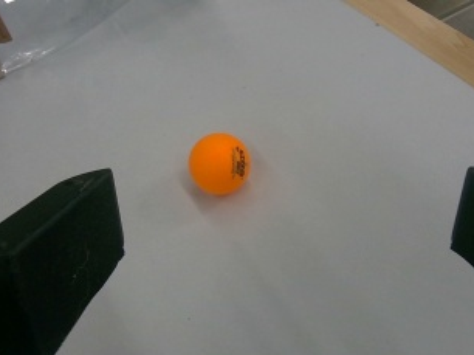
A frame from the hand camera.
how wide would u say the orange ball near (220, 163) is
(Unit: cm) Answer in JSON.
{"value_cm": 3.8}
